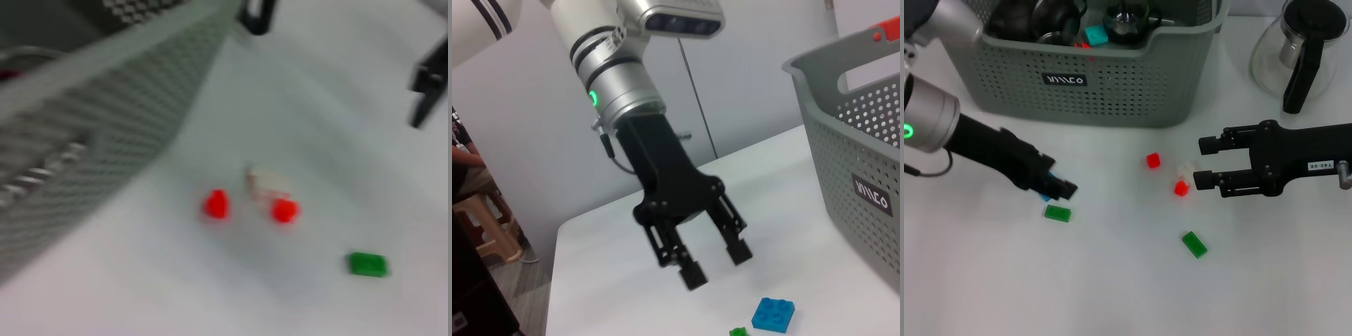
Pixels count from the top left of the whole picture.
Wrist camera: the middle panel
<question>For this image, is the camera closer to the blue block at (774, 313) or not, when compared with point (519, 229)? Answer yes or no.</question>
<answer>yes</answer>
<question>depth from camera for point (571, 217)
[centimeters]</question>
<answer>about 78.6 cm</answer>
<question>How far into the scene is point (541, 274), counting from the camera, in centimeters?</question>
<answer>about 184.4 cm</answer>
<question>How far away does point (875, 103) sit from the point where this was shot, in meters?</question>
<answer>about 0.513 m</answer>
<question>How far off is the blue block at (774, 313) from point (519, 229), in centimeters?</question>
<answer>about 199.8 cm</answer>
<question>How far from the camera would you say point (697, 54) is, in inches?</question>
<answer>about 30.3 in</answer>
